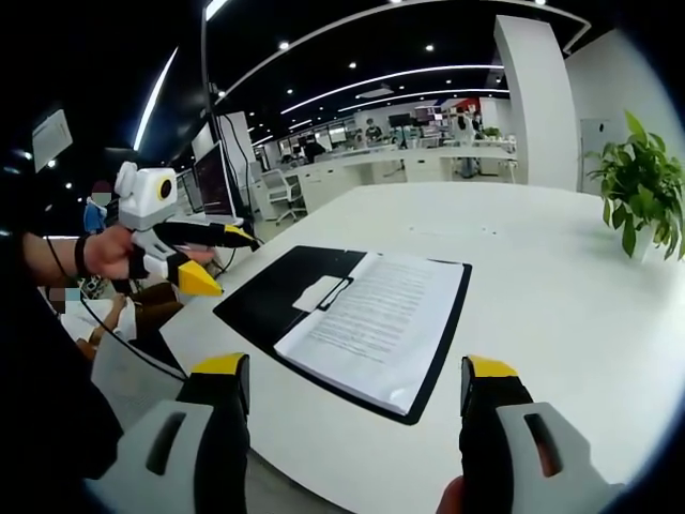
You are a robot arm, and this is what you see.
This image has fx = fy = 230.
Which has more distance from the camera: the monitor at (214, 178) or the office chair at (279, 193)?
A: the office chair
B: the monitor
A
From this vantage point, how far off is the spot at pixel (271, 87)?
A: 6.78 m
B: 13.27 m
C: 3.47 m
C
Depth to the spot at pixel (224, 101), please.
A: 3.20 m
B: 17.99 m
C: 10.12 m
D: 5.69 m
A
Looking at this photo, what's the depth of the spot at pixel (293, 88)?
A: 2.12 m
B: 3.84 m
B
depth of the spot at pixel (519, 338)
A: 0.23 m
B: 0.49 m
A
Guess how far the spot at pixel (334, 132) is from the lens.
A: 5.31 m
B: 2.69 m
A
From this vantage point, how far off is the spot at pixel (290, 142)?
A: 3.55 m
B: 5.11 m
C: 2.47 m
B
